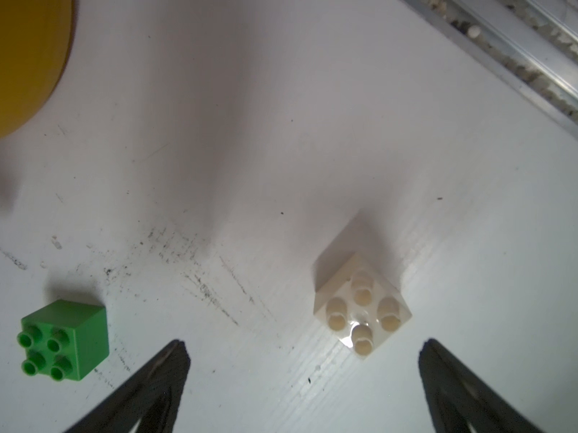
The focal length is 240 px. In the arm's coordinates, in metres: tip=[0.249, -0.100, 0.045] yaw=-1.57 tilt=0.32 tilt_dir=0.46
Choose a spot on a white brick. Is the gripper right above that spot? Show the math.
White brick: pixel (362, 311)
Going straight down, the gripper lands at: (315, 302)
Offset right in the image ≈ 0.023 m
Offset up in the image ≈ 0.008 m (as if seen from straight overhead; perspective puts the point's pixel below the landing spot)
Image right, in the arm's axes = (cos(yaw), sin(yaw)) = (cos(-1.57), sin(-1.57)) = (0.001, -1.000)
Image up, in the arm's axes = (-sin(yaw), cos(yaw)) = (1.000, 0.001)
Move = offset right × image right + offset up × image up = 0.023 × (0.001, -1.000) + 0.008 × (1.000, 0.001) = (0.008, -0.023) m
Target = tip + move = (0.249, -0.100) + (0.008, -0.023) = (0.257, -0.123) m
Distance to move = √(0.008² + (-0.023)²) = 0.024 m
Lined up (within 0.02 m)? 0.024 ≥ 0.02, so no
